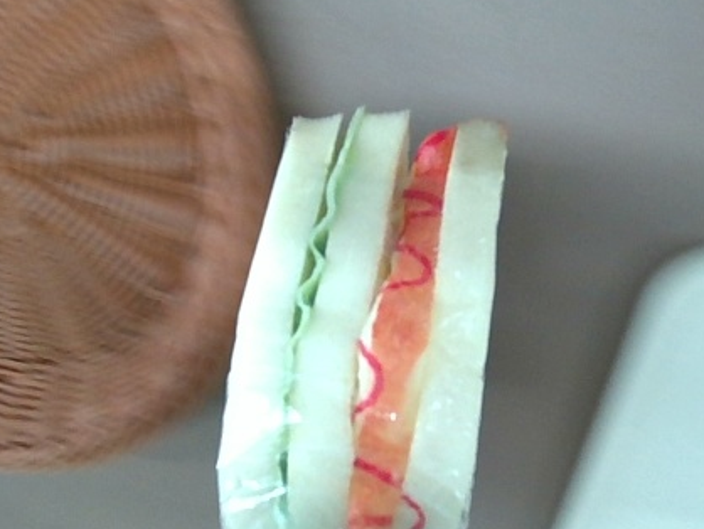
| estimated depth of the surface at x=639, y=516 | 31.7 centimetres. |
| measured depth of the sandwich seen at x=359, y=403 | 11.1 centimetres. |
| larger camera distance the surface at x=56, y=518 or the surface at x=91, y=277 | The surface at x=56, y=518. |
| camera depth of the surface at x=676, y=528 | 31.5 centimetres. |
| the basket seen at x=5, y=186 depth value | 31.3 centimetres. |
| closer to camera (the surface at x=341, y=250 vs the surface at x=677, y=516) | The surface at x=341, y=250. |
